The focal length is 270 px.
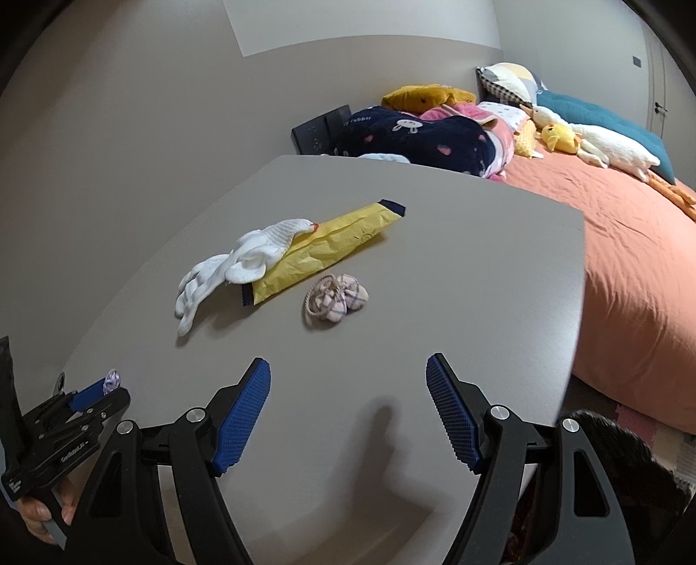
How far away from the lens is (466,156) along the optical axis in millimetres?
360

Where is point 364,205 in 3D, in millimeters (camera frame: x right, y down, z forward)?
(16, -91, 270)

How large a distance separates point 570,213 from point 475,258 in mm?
142

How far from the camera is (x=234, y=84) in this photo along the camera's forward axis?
0.318 meters

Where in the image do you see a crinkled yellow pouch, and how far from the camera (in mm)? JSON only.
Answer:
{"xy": [326, 250], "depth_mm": 213}

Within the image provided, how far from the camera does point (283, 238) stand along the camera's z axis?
20.5 cm

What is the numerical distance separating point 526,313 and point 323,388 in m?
0.142

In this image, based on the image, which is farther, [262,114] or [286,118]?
[286,118]

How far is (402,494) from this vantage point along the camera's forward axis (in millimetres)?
105

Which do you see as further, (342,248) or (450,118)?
(450,118)

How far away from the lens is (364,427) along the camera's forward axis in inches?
5.28

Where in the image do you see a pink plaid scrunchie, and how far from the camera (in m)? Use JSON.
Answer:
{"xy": [335, 298], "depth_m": 0.181}

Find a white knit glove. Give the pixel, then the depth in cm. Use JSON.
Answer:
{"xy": [235, 265], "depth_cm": 18.7}

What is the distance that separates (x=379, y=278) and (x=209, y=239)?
24.2 cm

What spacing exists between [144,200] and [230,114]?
199 millimetres

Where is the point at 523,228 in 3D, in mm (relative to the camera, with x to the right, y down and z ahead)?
(156, -57, 199)

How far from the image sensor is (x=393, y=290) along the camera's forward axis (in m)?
0.190

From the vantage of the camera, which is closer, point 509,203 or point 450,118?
point 509,203

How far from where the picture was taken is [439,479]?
0.106 m

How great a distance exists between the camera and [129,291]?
0.297 meters
